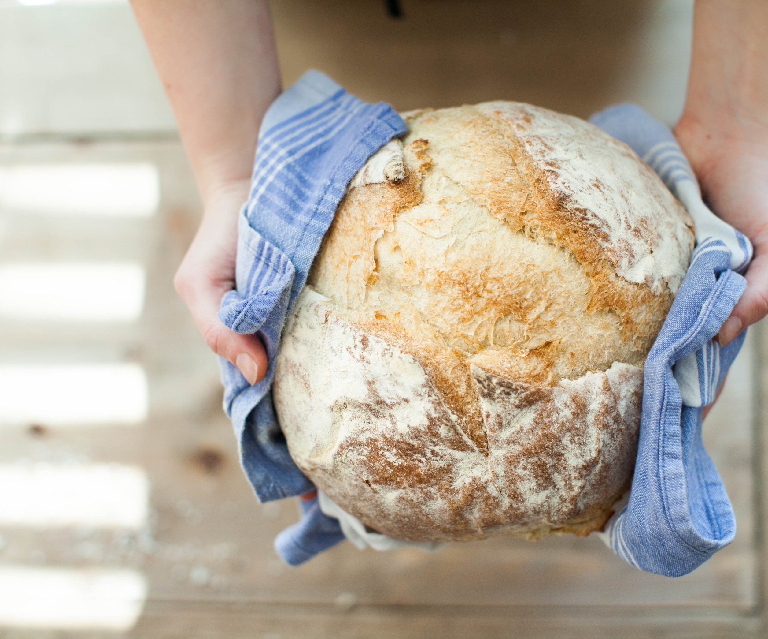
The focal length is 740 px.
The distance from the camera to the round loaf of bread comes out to 38.2 cm.
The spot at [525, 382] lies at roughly 37.4 cm from the camera.
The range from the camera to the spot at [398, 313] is 38.9 cm.
